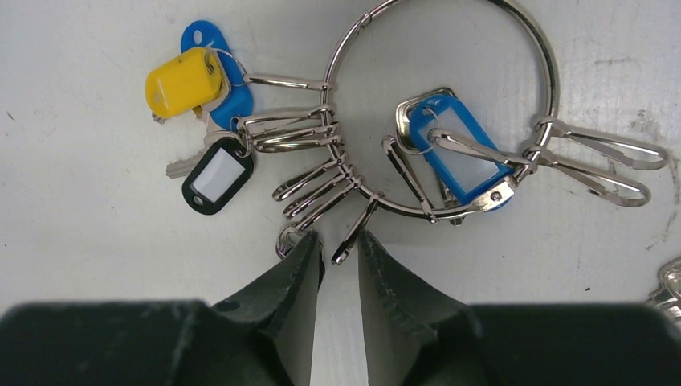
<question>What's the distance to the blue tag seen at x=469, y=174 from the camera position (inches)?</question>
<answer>Roughly 5.0 in from the viewpoint.</answer>
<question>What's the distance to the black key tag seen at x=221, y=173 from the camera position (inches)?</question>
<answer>Roughly 6.3 in from the viewpoint.</answer>
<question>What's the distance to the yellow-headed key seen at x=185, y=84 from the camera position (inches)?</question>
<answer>Roughly 5.9 in from the viewpoint.</answer>
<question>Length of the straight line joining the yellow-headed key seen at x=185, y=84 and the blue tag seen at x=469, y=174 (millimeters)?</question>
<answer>~123 mm</answer>
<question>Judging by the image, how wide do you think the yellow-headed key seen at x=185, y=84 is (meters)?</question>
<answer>My estimate is 0.022 m.</answer>
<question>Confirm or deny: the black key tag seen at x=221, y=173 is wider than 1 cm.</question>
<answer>Yes</answer>
